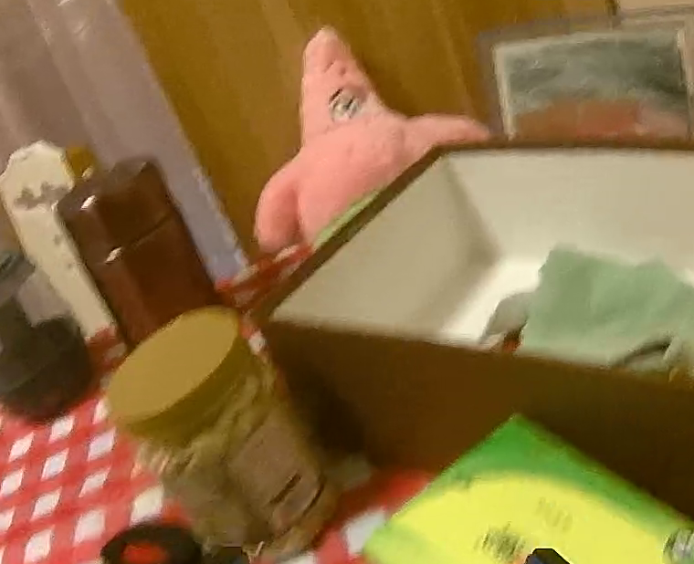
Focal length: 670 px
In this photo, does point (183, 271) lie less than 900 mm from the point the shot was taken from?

Yes

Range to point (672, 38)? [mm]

540

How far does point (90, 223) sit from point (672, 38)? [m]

0.546

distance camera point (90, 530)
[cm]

48.7

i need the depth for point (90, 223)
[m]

0.592

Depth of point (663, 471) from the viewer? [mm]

278

